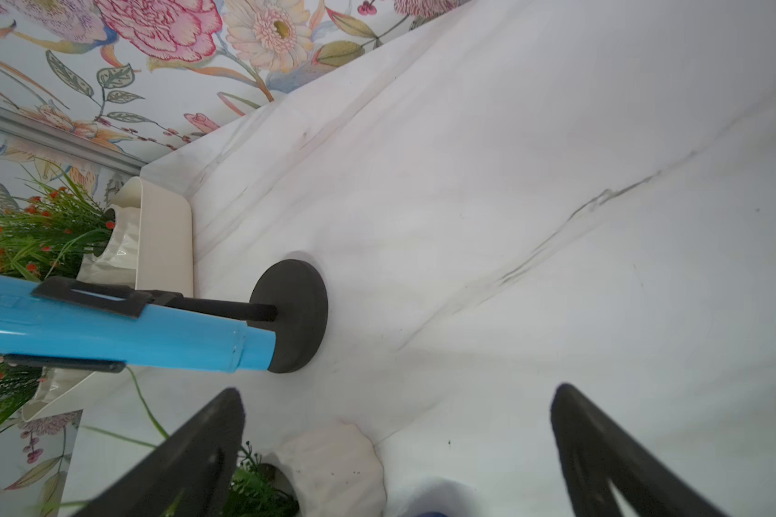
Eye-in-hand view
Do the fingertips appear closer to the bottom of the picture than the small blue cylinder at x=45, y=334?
Yes
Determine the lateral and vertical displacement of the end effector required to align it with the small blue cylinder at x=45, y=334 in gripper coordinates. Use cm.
Left: 17.5 cm, then down: 2.3 cm
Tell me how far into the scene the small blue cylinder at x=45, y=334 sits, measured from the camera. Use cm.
About 15.4 cm
